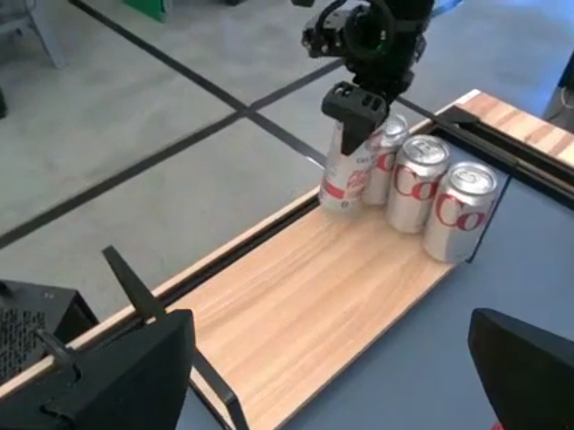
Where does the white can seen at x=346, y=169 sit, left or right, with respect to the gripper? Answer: right
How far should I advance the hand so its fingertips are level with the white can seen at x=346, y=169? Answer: 0.440 m
